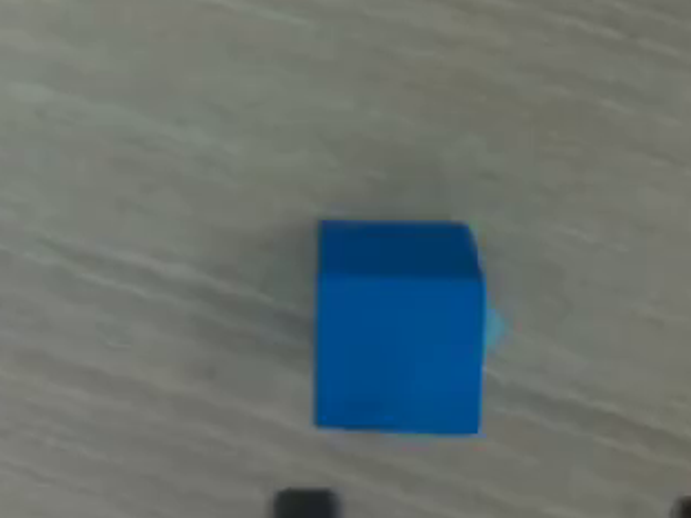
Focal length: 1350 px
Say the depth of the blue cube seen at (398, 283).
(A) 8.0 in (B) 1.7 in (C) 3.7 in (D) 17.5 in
A
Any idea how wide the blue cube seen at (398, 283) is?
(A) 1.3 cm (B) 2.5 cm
B
